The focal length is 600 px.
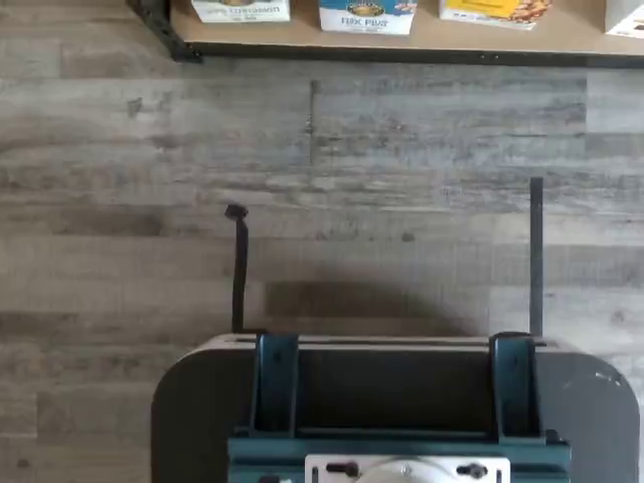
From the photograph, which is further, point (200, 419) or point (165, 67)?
point (165, 67)

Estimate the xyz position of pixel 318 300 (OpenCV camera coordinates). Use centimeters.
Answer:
(-1.9, 7.6, 96.0)

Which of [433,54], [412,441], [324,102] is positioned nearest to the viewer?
[412,441]

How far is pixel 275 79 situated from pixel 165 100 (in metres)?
0.18

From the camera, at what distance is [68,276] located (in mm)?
979

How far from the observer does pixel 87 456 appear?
98.2cm

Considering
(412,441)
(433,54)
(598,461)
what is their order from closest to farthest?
(412,441) → (598,461) → (433,54)

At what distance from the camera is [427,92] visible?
0.94 metres

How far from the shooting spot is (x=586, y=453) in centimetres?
62.7

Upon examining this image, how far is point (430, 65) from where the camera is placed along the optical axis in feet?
3.09

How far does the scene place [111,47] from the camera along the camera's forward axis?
0.97 metres

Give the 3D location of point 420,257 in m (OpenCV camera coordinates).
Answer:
(0.140, 0.007, 0.949)

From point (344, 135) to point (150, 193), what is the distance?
12.70 inches

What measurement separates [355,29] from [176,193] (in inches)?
14.71

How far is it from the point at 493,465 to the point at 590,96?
2.049ft

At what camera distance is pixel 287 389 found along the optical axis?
0.60m

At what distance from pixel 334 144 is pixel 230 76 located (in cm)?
19.5

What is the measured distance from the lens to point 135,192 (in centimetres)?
97.1

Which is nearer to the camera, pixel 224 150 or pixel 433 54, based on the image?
pixel 433 54

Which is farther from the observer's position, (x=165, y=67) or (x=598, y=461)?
(x=165, y=67)

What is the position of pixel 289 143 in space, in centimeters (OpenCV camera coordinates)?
(-6.5, -17.2, 95.6)

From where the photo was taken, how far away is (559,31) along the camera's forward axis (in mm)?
859

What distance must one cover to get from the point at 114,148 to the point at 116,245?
0.504 ft
